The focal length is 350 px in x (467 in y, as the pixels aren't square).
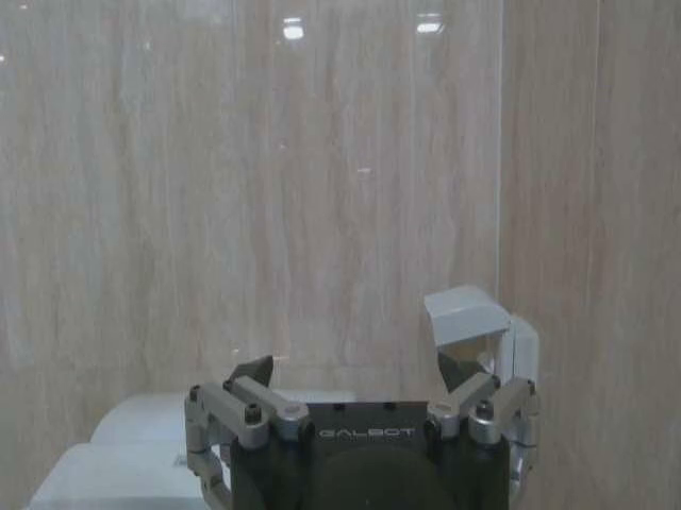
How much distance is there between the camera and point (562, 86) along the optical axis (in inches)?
17.31

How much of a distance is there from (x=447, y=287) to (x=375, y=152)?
0.231m

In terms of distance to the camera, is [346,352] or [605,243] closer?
[605,243]

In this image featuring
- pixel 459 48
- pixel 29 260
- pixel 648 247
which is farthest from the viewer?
pixel 29 260

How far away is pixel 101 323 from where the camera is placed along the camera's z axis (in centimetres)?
68.5

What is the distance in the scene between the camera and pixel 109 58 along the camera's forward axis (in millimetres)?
638

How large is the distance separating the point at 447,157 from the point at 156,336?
2.014ft

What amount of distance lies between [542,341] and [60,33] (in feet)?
3.017

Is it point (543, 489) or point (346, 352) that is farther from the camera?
point (346, 352)

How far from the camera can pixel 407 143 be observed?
24.68 inches

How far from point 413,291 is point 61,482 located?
558 mm

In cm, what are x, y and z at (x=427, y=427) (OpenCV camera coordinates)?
(3.2, 5.0, 13.6)

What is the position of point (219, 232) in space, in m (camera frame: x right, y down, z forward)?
(-0.237, -0.040, 0.656)

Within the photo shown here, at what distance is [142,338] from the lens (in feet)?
2.245

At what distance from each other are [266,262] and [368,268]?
0.635 ft

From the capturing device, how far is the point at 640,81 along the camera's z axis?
322mm

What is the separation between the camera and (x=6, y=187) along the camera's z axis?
2.202 feet

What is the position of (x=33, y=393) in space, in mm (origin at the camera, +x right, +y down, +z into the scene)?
(-641, 207, 706)

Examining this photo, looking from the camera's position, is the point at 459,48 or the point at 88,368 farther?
the point at 88,368

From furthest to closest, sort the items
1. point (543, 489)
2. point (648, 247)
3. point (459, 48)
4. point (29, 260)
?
1. point (29, 260)
2. point (459, 48)
3. point (543, 489)
4. point (648, 247)

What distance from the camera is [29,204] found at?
671mm

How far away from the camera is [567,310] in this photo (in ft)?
1.418

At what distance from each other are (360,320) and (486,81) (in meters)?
0.395
